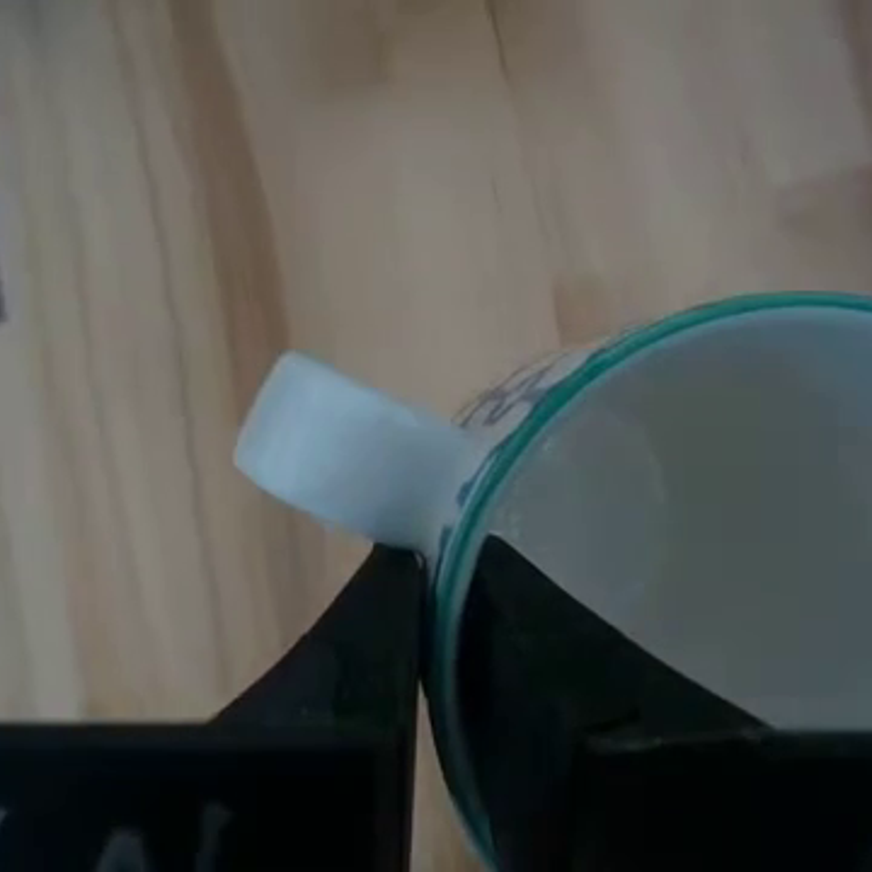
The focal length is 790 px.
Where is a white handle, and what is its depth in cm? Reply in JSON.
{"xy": [359, 459], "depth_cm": 11.1}
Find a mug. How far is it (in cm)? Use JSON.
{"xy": [786, 473], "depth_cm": 14.4}
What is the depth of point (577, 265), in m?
0.325
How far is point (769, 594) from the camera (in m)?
0.148
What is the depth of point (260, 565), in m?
0.332
